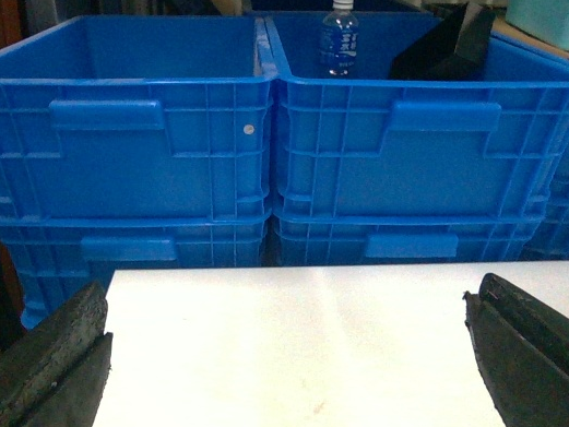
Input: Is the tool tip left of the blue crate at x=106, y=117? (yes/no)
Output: No.
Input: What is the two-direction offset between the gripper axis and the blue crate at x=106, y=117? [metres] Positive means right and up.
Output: [-0.140, -0.071]
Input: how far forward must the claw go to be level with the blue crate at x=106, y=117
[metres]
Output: 0.308
